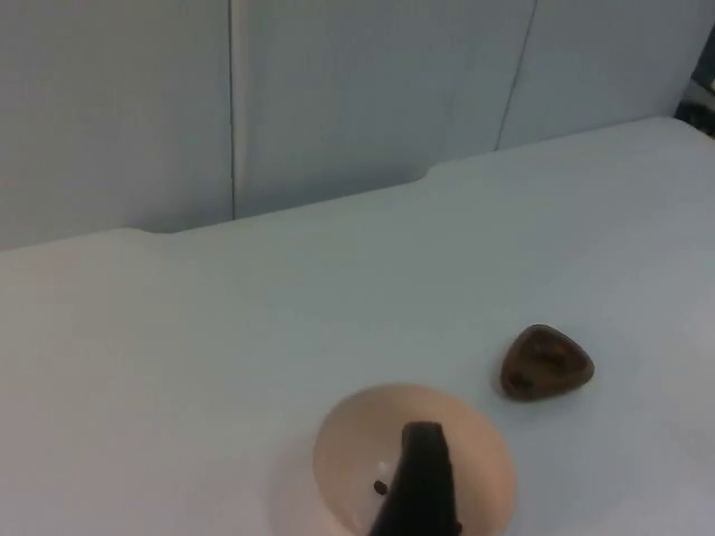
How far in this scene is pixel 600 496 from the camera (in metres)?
0.560

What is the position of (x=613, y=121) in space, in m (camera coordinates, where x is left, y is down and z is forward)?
(-0.405, -0.256, 1.110)

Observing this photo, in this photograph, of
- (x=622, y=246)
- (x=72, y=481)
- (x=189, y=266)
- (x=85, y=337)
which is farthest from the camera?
(x=622, y=246)

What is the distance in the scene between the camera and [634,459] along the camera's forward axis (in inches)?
23.33

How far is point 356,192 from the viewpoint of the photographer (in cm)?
90.8

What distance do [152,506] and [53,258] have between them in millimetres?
320

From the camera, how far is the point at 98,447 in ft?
1.775

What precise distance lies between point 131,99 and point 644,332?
570 millimetres

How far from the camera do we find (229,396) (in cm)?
59.4

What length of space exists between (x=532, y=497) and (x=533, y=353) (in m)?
0.148

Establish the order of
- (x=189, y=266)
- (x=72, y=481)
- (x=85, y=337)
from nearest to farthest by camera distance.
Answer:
(x=72, y=481), (x=85, y=337), (x=189, y=266)

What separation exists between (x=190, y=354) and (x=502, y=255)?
1.246 ft

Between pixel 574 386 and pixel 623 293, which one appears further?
pixel 623 293

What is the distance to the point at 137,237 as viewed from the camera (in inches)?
29.58

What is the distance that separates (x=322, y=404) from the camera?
600 mm

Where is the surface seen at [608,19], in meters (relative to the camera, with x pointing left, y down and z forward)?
(-0.335, -0.355, 0.941)

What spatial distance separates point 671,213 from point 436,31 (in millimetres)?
403

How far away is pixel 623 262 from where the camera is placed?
821 millimetres

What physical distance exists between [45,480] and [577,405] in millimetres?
451

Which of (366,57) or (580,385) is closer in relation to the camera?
(580,385)

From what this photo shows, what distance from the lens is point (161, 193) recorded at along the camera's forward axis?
2.471ft

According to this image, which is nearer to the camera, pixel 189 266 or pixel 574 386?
pixel 574 386

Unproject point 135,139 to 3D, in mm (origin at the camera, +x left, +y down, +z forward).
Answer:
(228, -143, 695)
